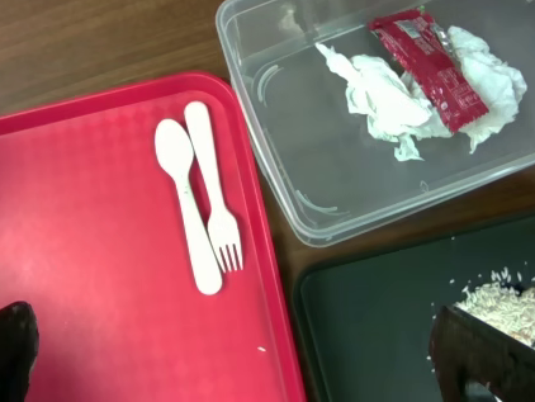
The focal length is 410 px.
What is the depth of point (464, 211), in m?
0.35
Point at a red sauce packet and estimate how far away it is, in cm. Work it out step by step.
Position in the image: (407, 36)
Edge pixels: (394, 14), (476, 118)
Size in pixels = sqrt((476 - 394)^2 + (118 - 14)^2) = 132 px
Physical size ≈ 12.1 cm
Depth = focal length * physical size / size in pixels = 410 * 12.1 / 132 = 37.6 cm
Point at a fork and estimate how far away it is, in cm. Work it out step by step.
Position in the image: (225, 232)
Edge pixels: (191, 103), (233, 269)
Size in pixels = sqrt((233 - 191)^2 + (269 - 103)^2) = 171 px
Physical size ≈ 15.7 cm
Depth = focal length * physical size / size in pixels = 410 * 15.7 / 171 = 37.6 cm
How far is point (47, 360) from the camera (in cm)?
35.9
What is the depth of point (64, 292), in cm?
37.0
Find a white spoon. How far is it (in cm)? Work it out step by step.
Position in the image: (174, 146)
Edge pixels: (166, 119), (210, 295)
Size in pixels = sqrt((210 - 166)^2 + (295 - 119)^2) = 181 px
Physical size ≈ 16.4 cm
Depth = focal length * physical size / size in pixels = 410 * 16.4 / 181 = 37.1 cm
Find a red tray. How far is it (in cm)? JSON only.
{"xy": [57, 212], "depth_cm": 38.5}
